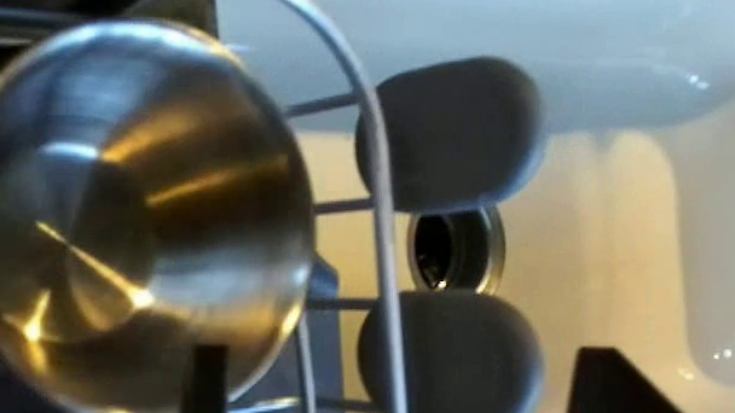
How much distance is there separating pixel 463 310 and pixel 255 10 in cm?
36.4

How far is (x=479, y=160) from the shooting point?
0.770 feet

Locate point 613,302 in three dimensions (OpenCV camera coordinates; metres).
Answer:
(0.224, 0.091, 0.857)

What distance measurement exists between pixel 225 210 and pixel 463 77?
73mm

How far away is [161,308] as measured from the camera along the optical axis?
0.809 feet

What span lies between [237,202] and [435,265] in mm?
496

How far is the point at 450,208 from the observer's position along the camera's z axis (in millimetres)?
242

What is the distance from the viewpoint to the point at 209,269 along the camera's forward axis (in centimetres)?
25.0

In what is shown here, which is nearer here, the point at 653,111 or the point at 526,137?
the point at 526,137

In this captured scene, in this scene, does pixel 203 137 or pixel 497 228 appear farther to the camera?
pixel 497 228

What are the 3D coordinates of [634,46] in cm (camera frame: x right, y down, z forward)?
(22.3, -13.4, 82.1)

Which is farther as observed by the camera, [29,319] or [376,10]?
[376,10]

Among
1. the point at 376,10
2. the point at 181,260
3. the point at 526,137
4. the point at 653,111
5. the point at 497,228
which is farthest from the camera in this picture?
the point at 653,111

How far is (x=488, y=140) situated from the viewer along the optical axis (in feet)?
0.763

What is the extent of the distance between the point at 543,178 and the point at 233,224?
1.938 feet

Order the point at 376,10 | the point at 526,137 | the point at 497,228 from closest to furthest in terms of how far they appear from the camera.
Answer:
the point at 526,137
the point at 376,10
the point at 497,228

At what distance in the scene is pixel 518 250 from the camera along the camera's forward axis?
0.780 m

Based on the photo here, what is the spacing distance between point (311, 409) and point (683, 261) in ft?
2.492

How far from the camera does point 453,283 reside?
29.25 inches

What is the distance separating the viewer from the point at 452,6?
2.109 ft

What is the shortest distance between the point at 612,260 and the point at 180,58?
693 millimetres

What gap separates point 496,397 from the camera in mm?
231

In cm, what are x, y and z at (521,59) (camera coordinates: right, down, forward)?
(12.4, -11.9, 77.8)
